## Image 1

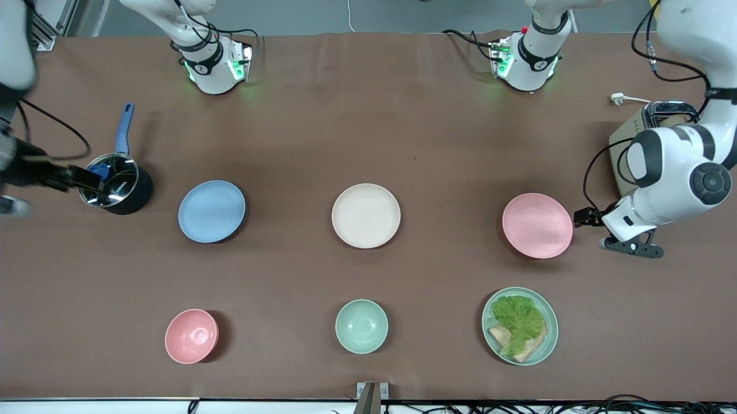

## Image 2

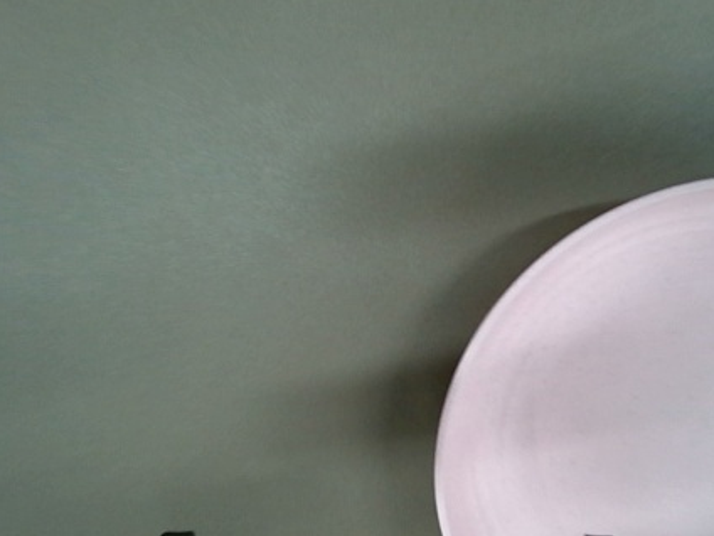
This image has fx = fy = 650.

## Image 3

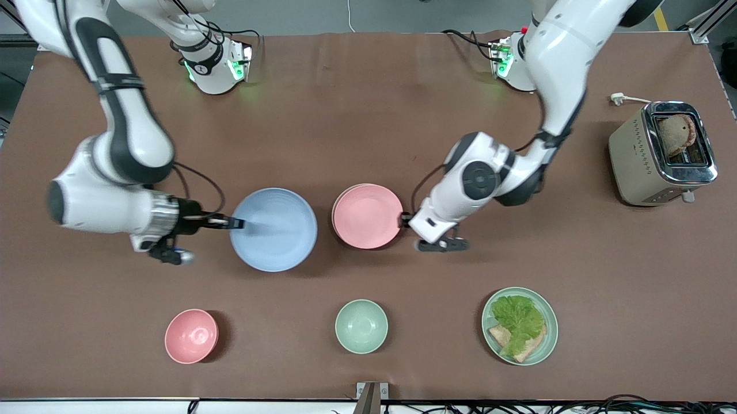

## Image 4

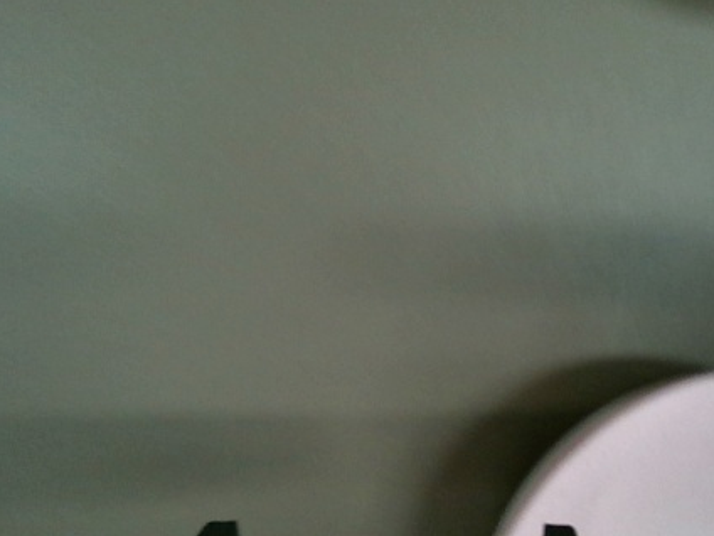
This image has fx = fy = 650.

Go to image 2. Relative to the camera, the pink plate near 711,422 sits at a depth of 0.233 m.
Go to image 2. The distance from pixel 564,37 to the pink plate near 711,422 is 0.152 m.
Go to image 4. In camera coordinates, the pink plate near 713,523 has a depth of 0.253 m.
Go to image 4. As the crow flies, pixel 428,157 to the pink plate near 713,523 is 0.193 m.
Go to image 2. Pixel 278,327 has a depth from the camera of 0.247 m.
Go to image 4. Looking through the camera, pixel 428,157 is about 0.252 m away.
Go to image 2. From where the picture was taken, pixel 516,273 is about 0.238 m away.
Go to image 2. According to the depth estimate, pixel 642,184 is 0.229 m from the camera.
